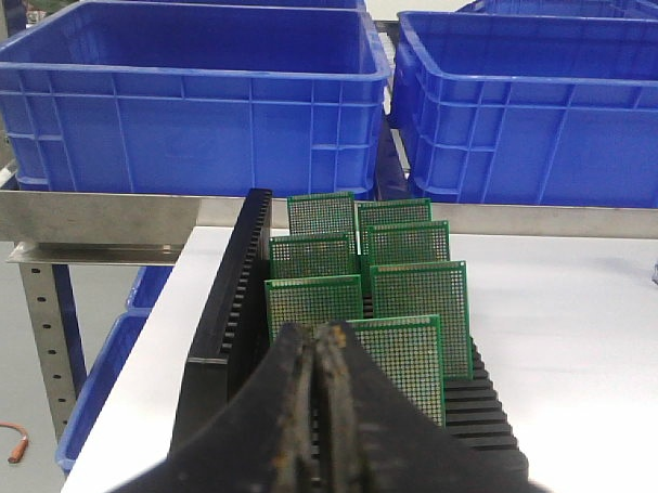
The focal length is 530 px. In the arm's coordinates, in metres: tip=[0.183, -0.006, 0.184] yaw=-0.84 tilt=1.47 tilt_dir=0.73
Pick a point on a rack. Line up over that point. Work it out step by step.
Rack: at (226, 313)
Spot straight below the gripper: below the image
Offset right in the image ≈ -0.039 m
Offset up in the image ≈ 0.152 m
Image right, in the arm's axes = (cos(yaw), sin(yaw)) = (cos(-0.84), sin(-0.84)) = (0.667, -0.745)
Image up, in the arm's axes = (-sin(yaw), cos(yaw)) = (0.745, 0.667)
Move = offset right × image right + offset up × image up = -0.039 × (0.667, -0.745) + 0.152 × (0.745, 0.667) = (0.087, 0.130) m
Goal = tip + move = (0.183, -0.006) + (0.087, 0.130) = (0.270, 0.124) m
Distance to move = √(0.087² + 0.130²) = 0.156 m
Lined up before the move (within 0.02 m)? 0.156 ≥ 0.02, so no
